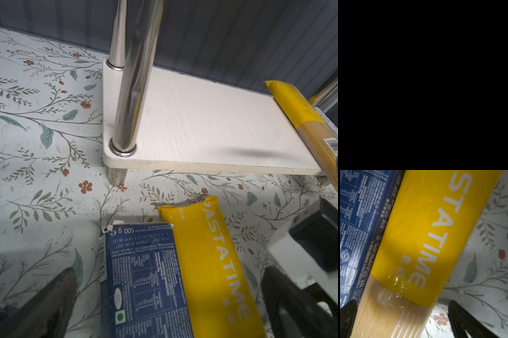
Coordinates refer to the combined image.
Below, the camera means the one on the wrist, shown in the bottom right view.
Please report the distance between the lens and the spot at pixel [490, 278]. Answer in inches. 4.6 in
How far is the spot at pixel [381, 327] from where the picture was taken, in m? 0.081 m
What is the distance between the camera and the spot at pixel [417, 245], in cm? 8.0 cm
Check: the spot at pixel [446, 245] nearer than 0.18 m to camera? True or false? true
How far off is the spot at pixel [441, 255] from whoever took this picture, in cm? 8.2 cm
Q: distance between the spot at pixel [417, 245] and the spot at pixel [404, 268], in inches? 0.9 in
